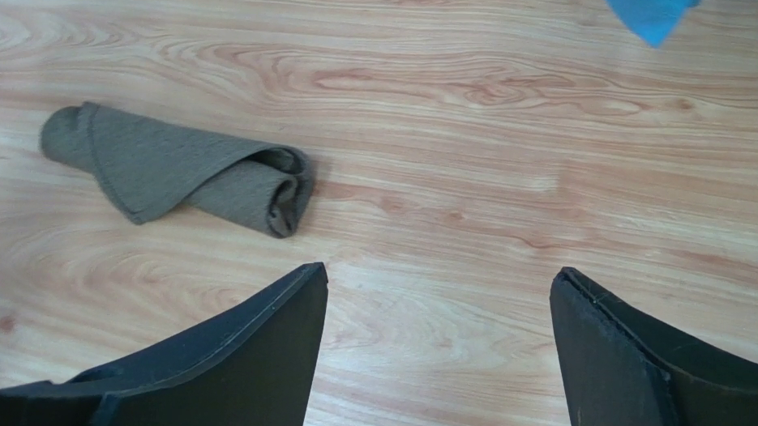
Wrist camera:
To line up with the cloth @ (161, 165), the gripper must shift left.
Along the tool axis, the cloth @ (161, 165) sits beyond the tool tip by 8.4in.
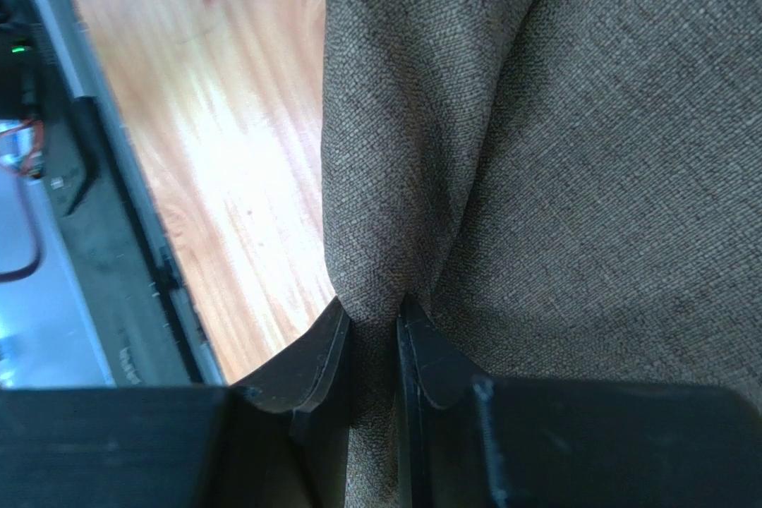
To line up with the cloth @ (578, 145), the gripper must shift right.
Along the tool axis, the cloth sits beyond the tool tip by 0.5in.
